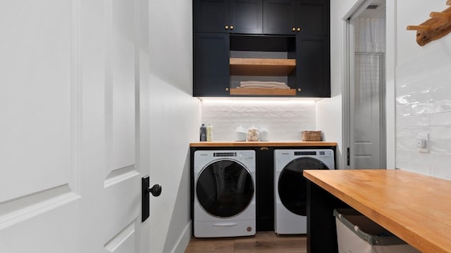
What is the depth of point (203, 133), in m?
2.969
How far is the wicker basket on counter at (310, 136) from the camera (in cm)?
301.0
